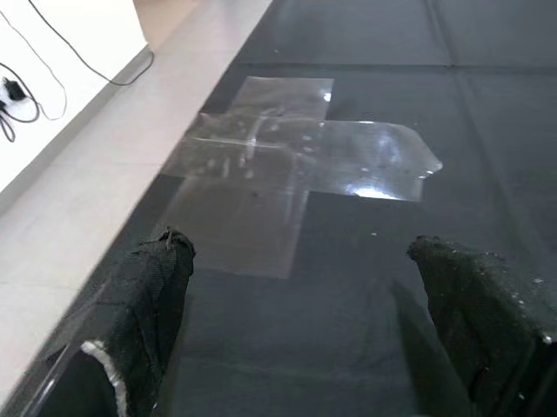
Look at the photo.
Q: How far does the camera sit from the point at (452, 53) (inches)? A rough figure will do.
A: 10 inches
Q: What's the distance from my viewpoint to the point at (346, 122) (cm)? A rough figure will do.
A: 21 centimetres
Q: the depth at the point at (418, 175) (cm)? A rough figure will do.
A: 18 centimetres
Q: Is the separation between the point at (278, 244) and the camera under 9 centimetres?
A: no
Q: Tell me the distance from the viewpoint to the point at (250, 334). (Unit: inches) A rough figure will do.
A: 5 inches
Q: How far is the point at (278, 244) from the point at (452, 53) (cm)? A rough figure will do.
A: 22 centimetres
